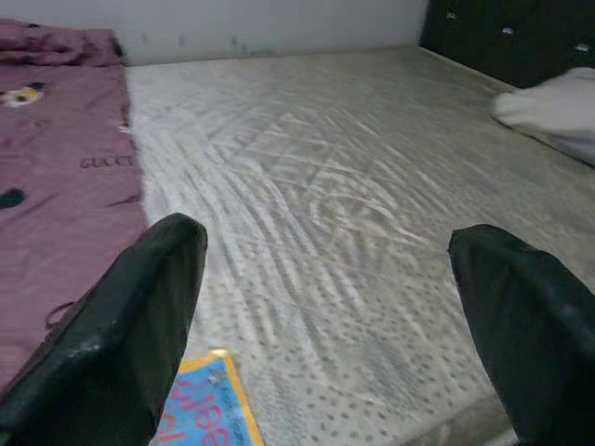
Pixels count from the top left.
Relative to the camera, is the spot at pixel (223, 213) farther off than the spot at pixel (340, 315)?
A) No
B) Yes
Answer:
B) Yes
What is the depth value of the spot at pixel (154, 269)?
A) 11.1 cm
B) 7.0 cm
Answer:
B) 7.0 cm
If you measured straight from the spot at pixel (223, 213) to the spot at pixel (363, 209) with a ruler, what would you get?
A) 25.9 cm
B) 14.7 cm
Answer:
A) 25.9 cm
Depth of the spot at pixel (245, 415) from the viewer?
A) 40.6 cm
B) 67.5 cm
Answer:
A) 40.6 cm
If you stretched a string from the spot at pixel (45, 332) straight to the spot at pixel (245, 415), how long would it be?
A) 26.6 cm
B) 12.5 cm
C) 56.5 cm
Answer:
A) 26.6 cm
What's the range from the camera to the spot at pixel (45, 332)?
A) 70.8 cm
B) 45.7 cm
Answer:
B) 45.7 cm
